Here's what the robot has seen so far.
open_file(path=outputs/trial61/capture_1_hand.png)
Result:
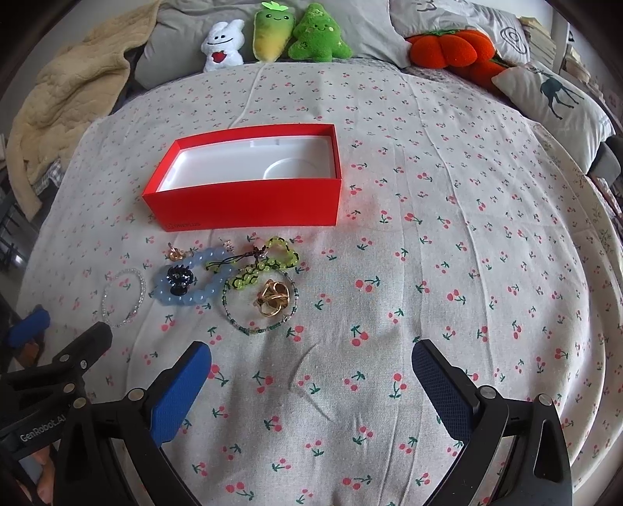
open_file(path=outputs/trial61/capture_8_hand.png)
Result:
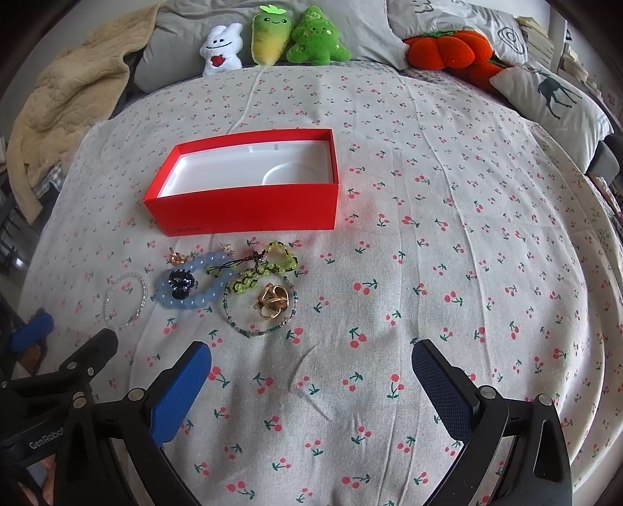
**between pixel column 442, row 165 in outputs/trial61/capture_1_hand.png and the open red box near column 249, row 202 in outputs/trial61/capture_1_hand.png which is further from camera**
Pixel column 442, row 165 in outputs/trial61/capture_1_hand.png.

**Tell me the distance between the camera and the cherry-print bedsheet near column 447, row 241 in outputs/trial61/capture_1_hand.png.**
About 20.0 cm.

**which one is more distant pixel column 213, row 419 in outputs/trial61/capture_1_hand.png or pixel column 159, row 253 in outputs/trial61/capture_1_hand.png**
Pixel column 159, row 253 in outputs/trial61/capture_1_hand.png.

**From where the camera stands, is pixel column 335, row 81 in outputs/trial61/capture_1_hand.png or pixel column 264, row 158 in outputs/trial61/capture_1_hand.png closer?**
Pixel column 264, row 158 in outputs/trial61/capture_1_hand.png.

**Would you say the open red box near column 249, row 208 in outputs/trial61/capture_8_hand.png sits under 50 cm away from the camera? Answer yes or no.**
Yes.

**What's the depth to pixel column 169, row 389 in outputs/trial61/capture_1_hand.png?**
About 6.6 cm.

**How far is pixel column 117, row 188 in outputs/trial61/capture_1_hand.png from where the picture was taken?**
About 25.5 cm.

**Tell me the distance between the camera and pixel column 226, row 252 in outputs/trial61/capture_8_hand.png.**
About 20.8 cm.

